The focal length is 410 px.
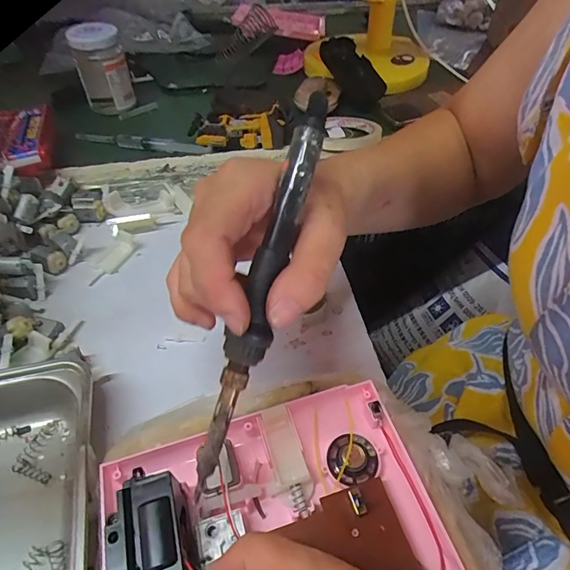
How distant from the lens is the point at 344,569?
15.9cm

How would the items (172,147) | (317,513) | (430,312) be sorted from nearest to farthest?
1. (317,513)
2. (172,147)
3. (430,312)

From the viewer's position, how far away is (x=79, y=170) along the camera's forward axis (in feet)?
1.48

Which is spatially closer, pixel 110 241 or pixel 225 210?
pixel 225 210

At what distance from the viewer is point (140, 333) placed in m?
0.33

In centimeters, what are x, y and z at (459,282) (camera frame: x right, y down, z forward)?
(36.5, -0.4, 86.3)

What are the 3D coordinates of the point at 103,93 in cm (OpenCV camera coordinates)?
(-24.6, -25.9, 55.7)

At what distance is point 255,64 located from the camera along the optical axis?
2.041ft

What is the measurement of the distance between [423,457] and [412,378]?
0.17 m

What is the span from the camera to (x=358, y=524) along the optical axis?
0.687 feet

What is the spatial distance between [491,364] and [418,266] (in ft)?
1.91

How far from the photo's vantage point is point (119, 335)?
332mm

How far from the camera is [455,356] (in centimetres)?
39.4

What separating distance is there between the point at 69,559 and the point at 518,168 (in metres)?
0.42

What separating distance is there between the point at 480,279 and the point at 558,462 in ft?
2.01

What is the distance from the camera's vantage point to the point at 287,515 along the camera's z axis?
222 millimetres

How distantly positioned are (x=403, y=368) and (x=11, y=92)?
2.441ft

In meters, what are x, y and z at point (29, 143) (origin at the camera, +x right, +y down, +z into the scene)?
(-0.255, -0.141, 0.412)

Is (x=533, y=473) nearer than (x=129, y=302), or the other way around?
(x=533, y=473)

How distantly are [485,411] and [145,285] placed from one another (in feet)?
0.98

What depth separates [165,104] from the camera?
0.59 meters

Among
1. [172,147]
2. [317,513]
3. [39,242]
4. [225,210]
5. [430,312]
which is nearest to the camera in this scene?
[225,210]
